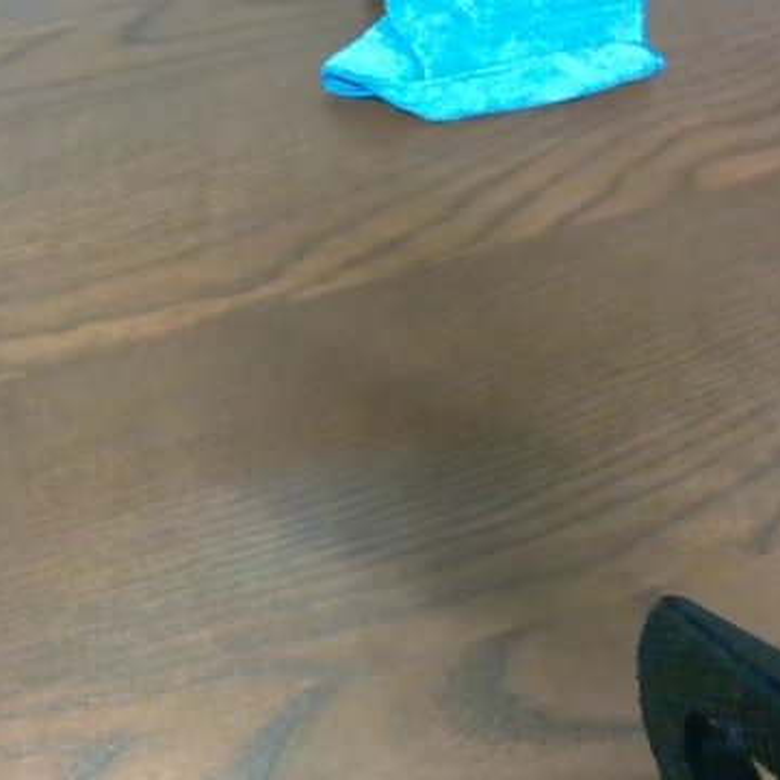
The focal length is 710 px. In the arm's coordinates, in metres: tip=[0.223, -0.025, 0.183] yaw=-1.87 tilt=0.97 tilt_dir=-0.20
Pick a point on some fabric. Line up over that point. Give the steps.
Fabric: at (456, 57)
Where the gripper would land: (368, 743)
Gap right in the picture ≈ 0.067 m
Gap up in the picture ≈ 0.359 m
Picture right, in the arm's axes = (cos(yaw), sin(yaw)) = (cos(-1.87), sin(-1.87)) = (-0.295, -0.956)
Picture up, in the arm's axes = (-sin(yaw), cos(yaw)) = (0.956, -0.295)
Move = gap right × picture right + gap up × picture up = 0.067 × (-0.295, -0.956) + 0.359 × (0.956, -0.295) = (0.323, -0.170) m
New position = tip + move = (0.223, -0.025) + (0.323, -0.170) = (0.546, -0.195) m
Length of the move = √(0.323² + (-0.170)²) = 0.365 m
Lined up before moving (within 0.02 m)? 0.365 ≥ 0.02, so no
